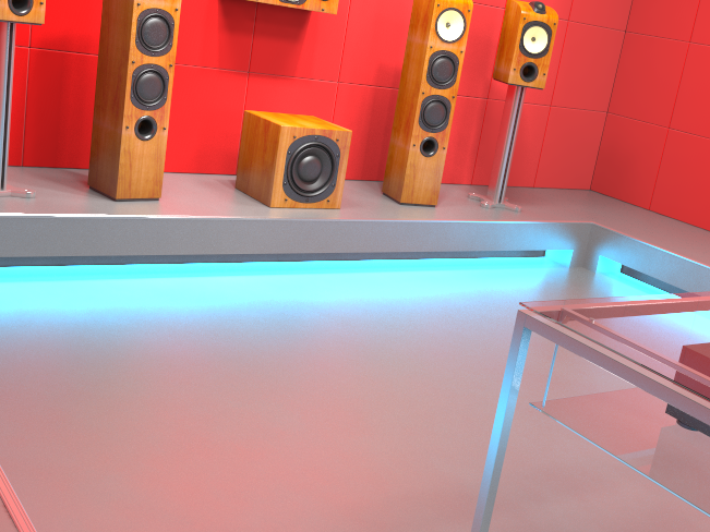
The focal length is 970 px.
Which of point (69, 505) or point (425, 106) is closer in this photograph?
point (69, 505)

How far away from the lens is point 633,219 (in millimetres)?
5353

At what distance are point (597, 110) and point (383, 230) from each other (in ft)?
7.44

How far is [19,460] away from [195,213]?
1709mm

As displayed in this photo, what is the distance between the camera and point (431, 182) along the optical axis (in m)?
4.73

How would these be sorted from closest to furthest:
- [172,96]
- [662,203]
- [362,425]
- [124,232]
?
1. [362,425]
2. [124,232]
3. [172,96]
4. [662,203]

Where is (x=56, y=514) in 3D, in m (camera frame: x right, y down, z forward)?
(-0.65, 0.54, 2.14)

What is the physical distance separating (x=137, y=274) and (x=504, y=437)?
2314 mm

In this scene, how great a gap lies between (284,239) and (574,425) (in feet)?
7.91

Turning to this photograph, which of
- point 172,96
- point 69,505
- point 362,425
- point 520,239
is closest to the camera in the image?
point 69,505

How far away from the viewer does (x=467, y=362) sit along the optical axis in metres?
3.45

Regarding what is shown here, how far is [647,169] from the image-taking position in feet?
18.9

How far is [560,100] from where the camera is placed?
18.9 ft

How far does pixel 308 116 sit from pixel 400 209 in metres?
0.62

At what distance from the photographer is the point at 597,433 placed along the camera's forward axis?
1.79m

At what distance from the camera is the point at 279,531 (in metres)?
2.20

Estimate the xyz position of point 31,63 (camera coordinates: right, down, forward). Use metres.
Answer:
(-1.34, -0.84, 4.09)

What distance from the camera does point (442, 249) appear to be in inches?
180

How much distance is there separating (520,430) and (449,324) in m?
0.95

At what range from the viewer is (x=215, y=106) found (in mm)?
4589

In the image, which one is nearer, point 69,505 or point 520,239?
point 69,505

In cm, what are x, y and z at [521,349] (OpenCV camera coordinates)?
(31, 16, 181)

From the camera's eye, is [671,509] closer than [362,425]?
Yes
